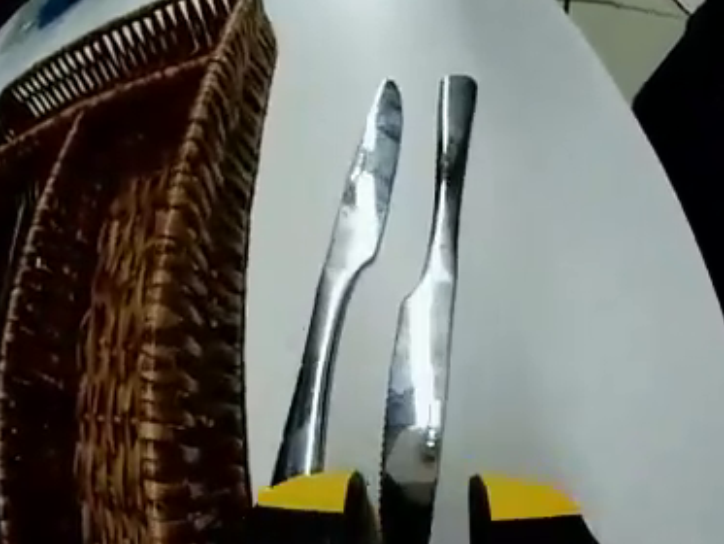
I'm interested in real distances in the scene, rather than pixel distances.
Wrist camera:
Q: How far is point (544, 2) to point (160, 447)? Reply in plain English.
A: It comes to 32.8 cm.
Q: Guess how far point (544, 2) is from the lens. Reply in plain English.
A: Looks like 22.7 cm.
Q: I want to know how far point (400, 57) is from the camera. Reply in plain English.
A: Roughly 20.9 cm from the viewpoint.
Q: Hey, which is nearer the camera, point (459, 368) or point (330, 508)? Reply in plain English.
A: The closer one is point (330, 508).
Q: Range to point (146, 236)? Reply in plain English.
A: Its depth is about 17.2 cm.
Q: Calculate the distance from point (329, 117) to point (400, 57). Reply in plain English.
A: I get 6.0 cm.
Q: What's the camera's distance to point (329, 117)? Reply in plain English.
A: It's about 19.4 cm away.
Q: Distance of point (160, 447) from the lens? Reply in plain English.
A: 8.7 cm from the camera.
